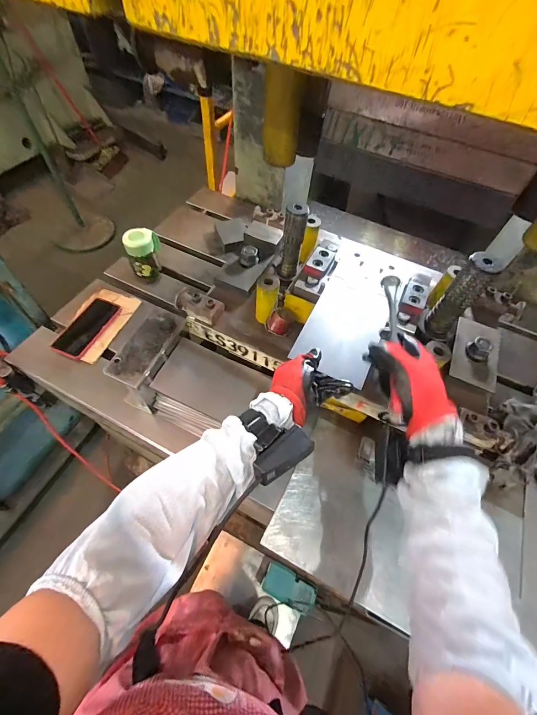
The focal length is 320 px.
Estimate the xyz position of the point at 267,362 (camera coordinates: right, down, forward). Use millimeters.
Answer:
(-3, 9, 609)

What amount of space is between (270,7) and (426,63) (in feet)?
0.224

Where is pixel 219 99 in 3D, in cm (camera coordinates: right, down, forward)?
(-16.6, -86.8, 106.2)

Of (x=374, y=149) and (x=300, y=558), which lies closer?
(x=374, y=149)

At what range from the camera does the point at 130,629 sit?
235mm

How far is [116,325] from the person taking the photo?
0.758 meters

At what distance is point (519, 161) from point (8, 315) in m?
1.182

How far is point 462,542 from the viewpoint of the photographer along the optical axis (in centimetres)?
29.7

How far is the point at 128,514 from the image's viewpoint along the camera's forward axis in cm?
27.8

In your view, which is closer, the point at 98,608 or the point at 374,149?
the point at 98,608

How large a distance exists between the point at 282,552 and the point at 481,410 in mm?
416

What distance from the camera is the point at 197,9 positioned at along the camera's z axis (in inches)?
5.60

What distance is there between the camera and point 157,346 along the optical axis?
1.906 feet

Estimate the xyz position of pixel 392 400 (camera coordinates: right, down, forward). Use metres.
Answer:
(0.153, 0.053, 0.388)

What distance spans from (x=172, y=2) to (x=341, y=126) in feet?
0.841

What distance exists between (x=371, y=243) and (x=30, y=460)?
170.2cm

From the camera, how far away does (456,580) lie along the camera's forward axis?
0.282m

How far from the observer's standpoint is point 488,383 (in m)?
0.556

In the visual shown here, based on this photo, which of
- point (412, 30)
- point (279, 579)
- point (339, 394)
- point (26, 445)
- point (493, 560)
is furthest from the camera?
point (26, 445)

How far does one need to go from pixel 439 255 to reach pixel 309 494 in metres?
1.155

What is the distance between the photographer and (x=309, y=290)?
1.852 ft

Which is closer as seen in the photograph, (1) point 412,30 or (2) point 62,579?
(1) point 412,30

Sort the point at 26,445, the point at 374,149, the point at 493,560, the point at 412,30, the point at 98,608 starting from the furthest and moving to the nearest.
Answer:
the point at 26,445 > the point at 374,149 > the point at 493,560 > the point at 98,608 > the point at 412,30
